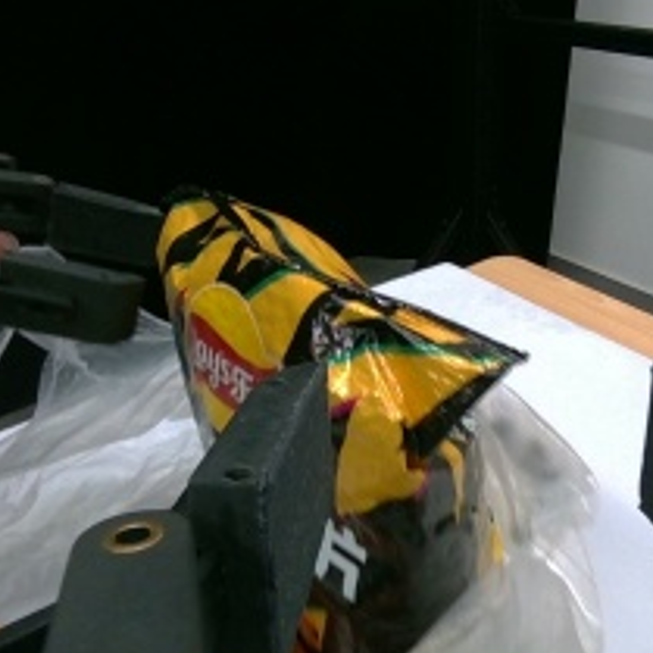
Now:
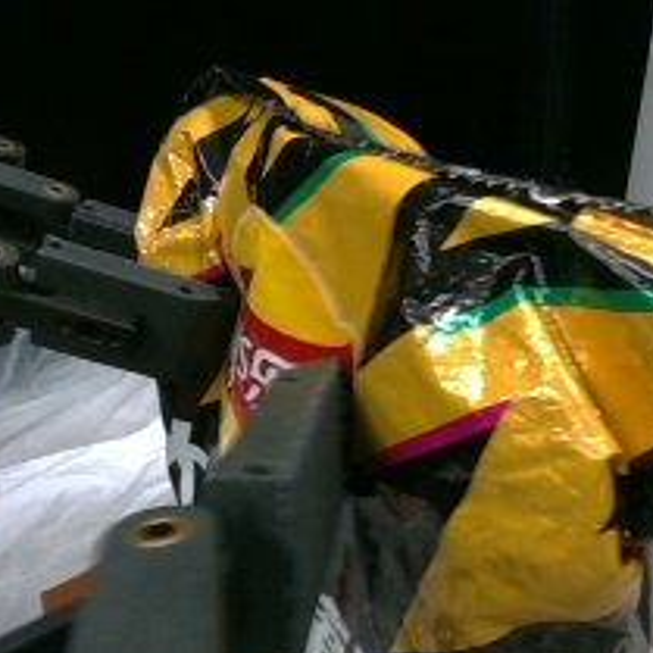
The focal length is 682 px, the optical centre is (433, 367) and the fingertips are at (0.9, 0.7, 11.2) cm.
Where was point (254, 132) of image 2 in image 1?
[228, 241]
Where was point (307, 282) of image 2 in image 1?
[253, 332]
